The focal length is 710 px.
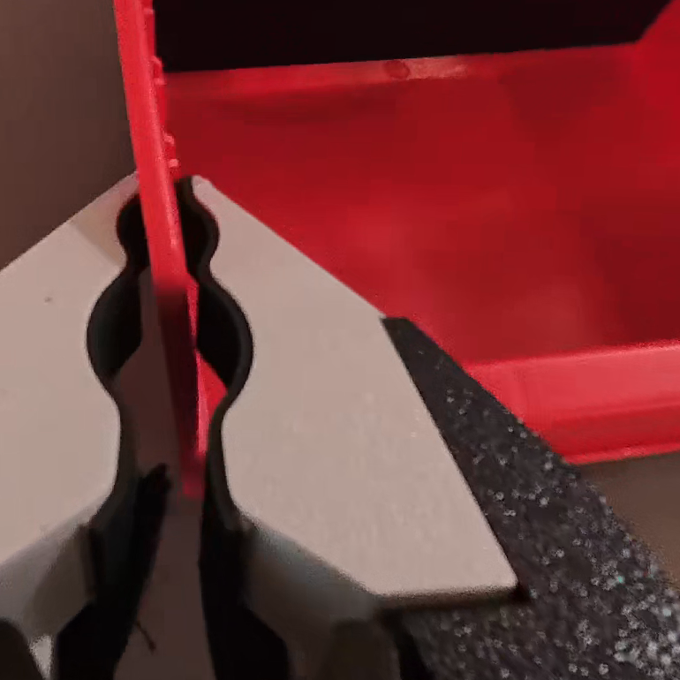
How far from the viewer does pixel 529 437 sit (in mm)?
88

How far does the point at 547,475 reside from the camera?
0.084 meters

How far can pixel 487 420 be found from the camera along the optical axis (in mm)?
89

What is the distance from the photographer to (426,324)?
220 mm

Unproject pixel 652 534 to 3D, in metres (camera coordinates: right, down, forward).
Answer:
(0.074, 0.046, 0.213)

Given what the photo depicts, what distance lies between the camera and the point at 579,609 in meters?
0.073

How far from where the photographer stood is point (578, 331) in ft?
0.753

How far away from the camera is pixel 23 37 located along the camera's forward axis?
0.786 ft

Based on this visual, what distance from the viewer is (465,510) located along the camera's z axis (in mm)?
78

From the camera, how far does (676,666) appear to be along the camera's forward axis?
0.231 feet
